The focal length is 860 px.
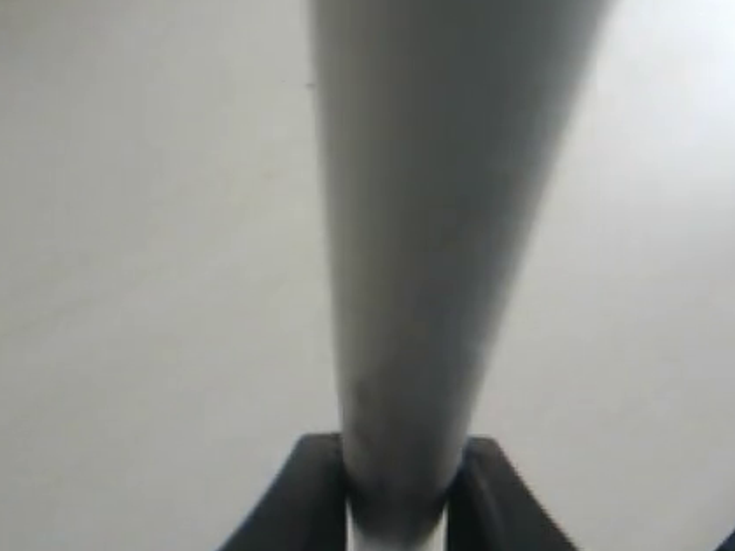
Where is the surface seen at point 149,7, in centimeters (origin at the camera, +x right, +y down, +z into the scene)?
(-6.6, -8.1, 26.4)

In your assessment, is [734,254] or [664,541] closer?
[664,541]

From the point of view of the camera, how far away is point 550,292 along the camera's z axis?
0.977 ft

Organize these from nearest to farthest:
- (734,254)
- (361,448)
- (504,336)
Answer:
(361,448)
(504,336)
(734,254)

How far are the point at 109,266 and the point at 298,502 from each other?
168mm

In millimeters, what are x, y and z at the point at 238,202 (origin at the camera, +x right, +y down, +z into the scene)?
(-39, -22, 263)

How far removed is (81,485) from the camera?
0.234m

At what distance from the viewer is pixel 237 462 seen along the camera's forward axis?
25.0 cm

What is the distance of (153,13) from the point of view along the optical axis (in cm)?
26.4

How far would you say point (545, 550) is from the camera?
86 mm

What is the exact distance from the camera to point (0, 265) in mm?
237

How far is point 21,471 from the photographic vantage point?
9.05 inches

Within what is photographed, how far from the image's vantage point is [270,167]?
0.882ft

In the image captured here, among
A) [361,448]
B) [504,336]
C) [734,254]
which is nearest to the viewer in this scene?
[361,448]

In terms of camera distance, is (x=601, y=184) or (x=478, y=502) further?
(x=601, y=184)

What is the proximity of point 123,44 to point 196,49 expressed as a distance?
2.1 centimetres

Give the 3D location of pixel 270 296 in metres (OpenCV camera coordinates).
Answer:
(-0.029, 0.006, 0.262)

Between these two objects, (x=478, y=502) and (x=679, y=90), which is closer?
(x=478, y=502)

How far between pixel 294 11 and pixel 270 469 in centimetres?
14.5

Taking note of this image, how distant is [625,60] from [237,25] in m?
0.149

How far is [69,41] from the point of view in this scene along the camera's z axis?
0.832 ft

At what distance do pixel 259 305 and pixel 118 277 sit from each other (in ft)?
0.135

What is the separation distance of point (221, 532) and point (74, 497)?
4.1cm
